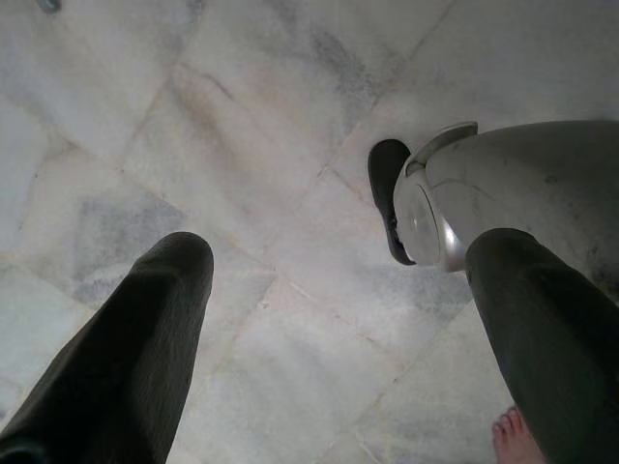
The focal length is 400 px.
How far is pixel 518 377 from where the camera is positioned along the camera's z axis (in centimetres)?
7.9

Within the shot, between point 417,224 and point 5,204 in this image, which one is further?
point 5,204

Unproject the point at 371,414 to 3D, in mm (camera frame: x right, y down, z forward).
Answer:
(100, 316, 662)

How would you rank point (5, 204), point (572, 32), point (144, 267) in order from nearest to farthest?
point (144, 267) → point (572, 32) → point (5, 204)

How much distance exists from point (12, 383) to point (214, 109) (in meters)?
0.631

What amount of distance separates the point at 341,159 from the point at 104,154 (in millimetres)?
365

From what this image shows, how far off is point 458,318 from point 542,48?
0.403 m

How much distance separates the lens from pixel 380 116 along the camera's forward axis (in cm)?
55.8

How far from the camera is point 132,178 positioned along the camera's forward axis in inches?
23.90

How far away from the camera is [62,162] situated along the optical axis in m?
0.611

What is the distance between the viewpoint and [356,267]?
0.610 meters

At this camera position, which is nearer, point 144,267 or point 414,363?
point 144,267

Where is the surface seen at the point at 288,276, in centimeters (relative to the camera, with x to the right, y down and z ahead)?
(-3.9, 7.7, 62.3)

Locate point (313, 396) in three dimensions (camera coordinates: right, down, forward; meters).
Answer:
(0.001, 0.287, 0.665)

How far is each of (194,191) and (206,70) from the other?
7.05 inches

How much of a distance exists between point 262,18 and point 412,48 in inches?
8.34

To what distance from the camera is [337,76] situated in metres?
0.551

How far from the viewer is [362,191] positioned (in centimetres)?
58.3

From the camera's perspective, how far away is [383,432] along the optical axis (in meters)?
0.668

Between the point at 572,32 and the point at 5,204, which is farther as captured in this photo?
the point at 5,204

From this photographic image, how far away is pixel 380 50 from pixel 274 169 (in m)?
0.223

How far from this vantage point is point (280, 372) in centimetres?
66.1

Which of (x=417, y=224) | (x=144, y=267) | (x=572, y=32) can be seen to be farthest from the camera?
(x=572, y=32)
